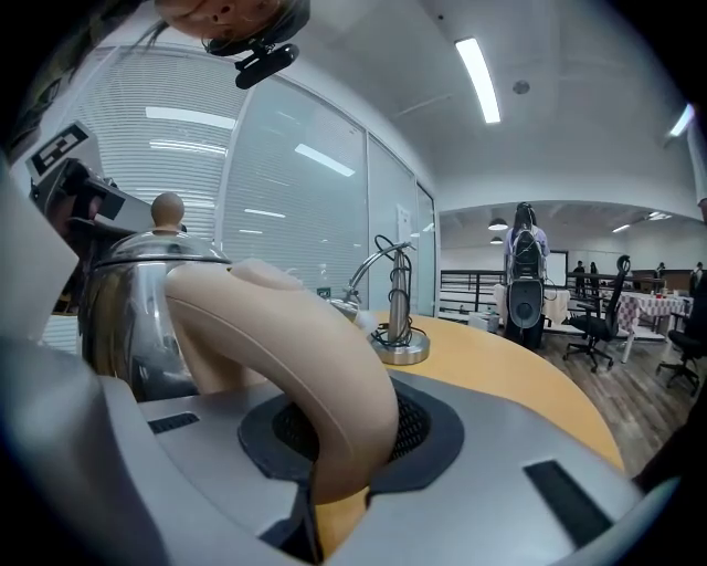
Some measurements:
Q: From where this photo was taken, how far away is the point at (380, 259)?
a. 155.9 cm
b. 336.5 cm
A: a.
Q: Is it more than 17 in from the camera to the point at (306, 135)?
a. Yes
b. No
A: a.
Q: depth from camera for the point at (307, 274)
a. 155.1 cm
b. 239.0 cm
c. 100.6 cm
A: c.
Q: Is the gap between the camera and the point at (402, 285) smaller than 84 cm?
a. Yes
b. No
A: a.
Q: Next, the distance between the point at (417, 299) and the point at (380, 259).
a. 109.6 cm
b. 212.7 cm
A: a.
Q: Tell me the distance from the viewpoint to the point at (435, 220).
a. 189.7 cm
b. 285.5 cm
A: b.
